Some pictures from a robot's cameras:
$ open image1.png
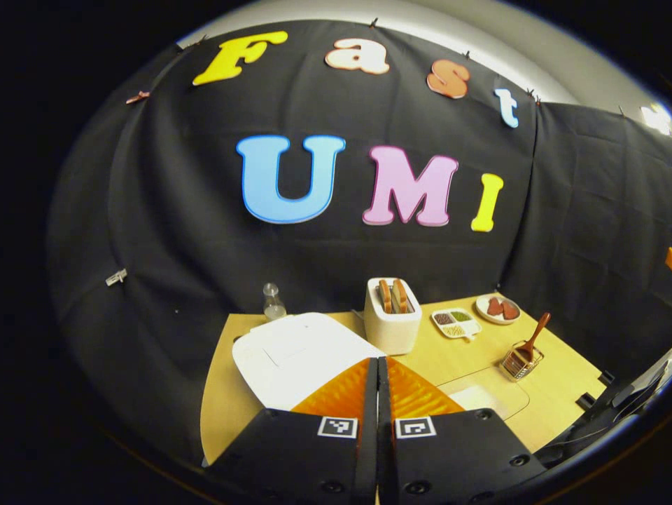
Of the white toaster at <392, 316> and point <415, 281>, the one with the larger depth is point <415, 281>.
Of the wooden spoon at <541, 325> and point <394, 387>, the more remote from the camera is the wooden spoon at <541, 325>.
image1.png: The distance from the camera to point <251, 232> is 674mm.
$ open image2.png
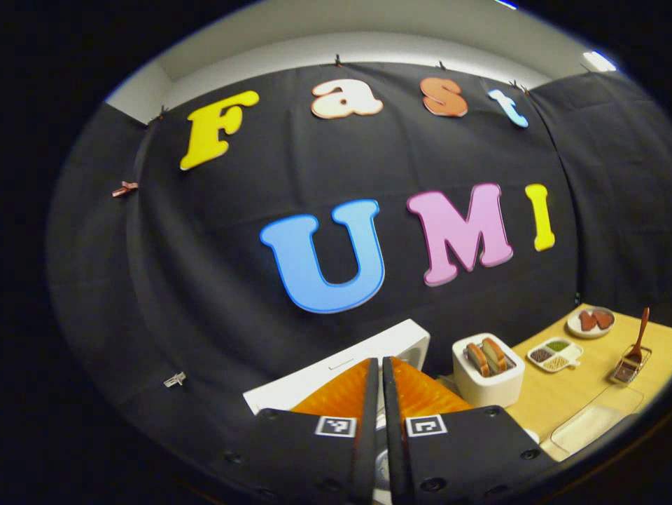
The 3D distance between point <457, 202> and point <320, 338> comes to 605mm.
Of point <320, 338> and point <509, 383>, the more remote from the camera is point <320, 338>.
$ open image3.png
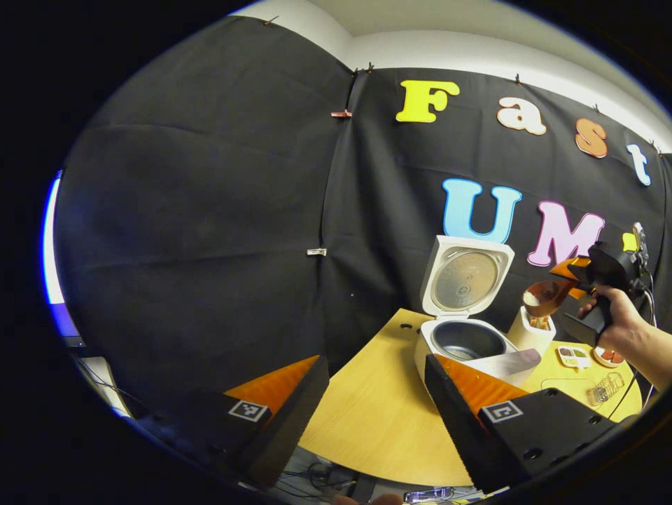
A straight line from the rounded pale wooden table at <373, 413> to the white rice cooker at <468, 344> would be 357mm long.
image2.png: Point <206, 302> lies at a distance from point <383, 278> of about 533mm.
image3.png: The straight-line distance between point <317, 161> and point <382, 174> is 288mm.
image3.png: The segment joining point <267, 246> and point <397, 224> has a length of 530mm.
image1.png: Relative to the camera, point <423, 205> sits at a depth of 746mm.
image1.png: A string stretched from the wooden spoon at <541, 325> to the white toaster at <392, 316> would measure 411mm.
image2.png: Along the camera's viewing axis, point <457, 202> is 583mm out.
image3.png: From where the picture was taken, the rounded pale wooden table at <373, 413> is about 361mm away.
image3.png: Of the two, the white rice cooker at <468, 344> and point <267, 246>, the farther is point <267, 246>.
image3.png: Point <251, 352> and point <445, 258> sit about 768mm from each other.
